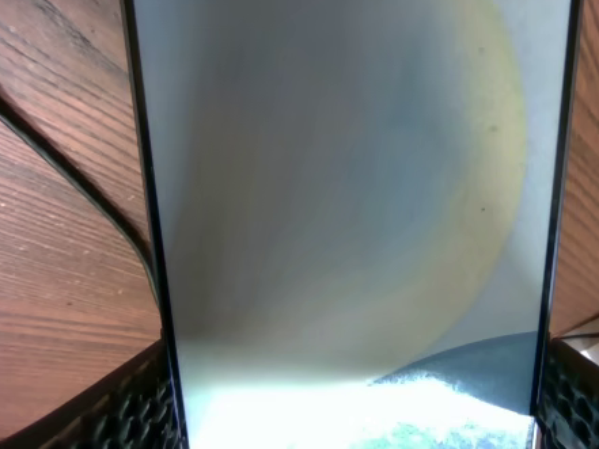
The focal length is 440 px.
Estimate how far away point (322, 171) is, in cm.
6.8
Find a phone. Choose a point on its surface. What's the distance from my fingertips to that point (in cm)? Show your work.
Where the fingertips would meet: at (359, 362), depth ≈ 9.5 cm
Phone: at (355, 83), depth ≈ 6.4 cm
Forward = object depth − fingertip depth = 6.4 − 9.5 = -3.1 cm
Right of the fingertips ≈ 0.0 cm
Down from the fingertips ≈ -5.1 cm
Total distance = √(forward² + right² + down²) = √((-3.1)² + 0.0² + (-5.1)²) = 6.0 cm
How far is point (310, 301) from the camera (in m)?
0.075
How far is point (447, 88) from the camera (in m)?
0.064
